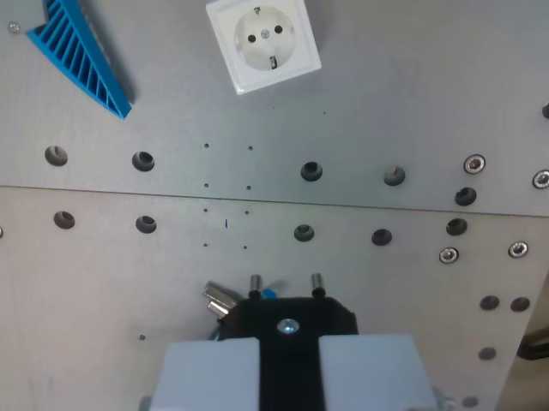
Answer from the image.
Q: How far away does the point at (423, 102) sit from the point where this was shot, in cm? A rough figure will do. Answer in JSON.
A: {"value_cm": 41}
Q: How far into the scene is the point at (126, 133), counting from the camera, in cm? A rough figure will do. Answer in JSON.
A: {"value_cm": 42}
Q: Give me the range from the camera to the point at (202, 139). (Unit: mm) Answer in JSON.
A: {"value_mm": 424}
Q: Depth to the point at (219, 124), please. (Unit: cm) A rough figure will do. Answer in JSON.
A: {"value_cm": 42}
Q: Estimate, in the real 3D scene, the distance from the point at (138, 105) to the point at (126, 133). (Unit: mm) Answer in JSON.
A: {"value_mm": 26}
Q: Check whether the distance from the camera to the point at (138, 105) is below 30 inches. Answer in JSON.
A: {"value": true}
